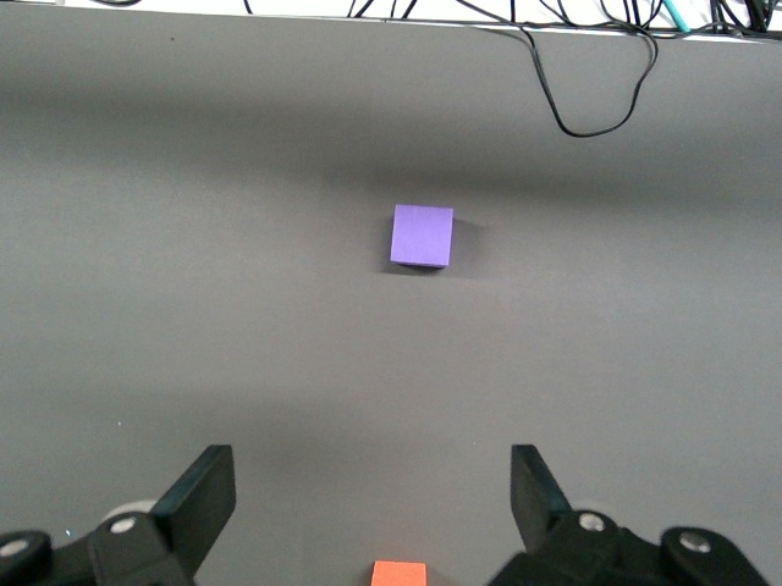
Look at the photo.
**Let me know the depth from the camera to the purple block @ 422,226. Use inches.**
19 in

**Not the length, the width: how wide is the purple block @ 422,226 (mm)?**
59 mm

